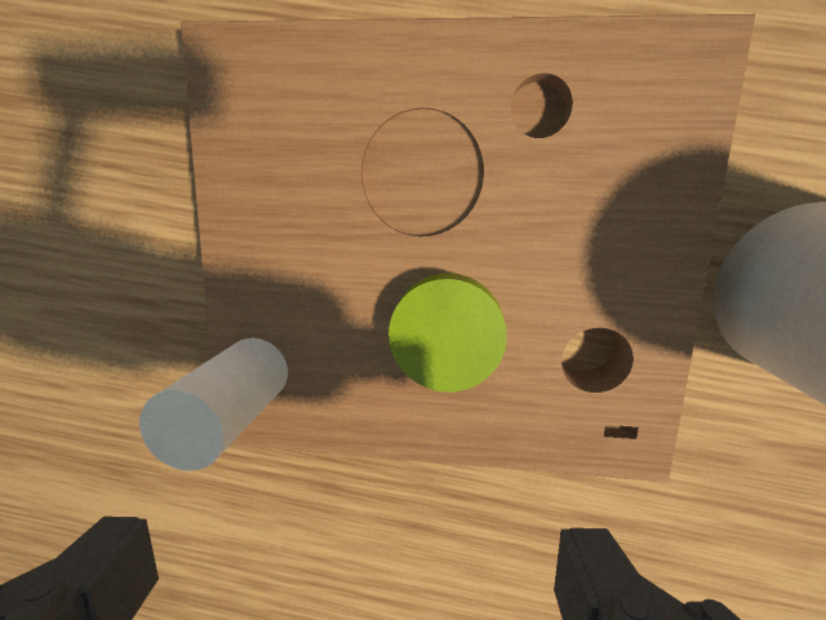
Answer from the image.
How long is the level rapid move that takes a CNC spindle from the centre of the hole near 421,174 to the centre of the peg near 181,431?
12cm
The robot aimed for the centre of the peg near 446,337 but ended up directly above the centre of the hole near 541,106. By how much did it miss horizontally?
10cm
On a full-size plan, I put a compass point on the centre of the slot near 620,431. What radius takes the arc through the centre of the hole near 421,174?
14cm
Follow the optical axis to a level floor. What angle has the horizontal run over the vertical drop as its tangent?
15°
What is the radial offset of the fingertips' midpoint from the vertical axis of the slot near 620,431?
10cm
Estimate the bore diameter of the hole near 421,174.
5cm
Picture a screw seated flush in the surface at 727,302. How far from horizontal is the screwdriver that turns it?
0°
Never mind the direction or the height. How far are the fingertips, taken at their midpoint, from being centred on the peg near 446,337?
4cm
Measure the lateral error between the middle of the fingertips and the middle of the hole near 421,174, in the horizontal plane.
10cm
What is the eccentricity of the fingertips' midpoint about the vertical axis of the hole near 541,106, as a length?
13cm
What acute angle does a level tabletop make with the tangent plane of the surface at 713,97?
0°
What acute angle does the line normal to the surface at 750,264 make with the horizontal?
0°
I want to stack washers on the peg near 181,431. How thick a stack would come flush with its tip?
6cm
